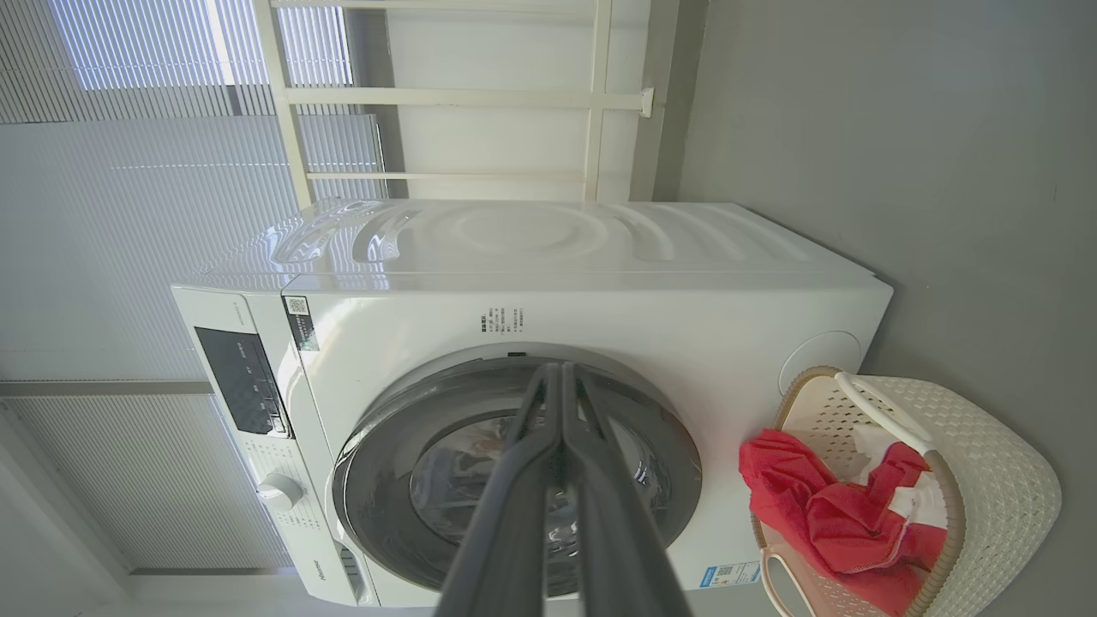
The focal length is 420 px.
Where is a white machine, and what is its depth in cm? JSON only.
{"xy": [379, 322], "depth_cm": 41.2}
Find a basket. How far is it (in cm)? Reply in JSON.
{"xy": [999, 482], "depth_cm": 29.6}
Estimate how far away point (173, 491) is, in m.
1.492
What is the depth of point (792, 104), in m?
0.639
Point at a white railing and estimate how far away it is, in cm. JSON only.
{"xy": [596, 99], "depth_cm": 98.1}
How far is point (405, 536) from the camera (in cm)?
54.7
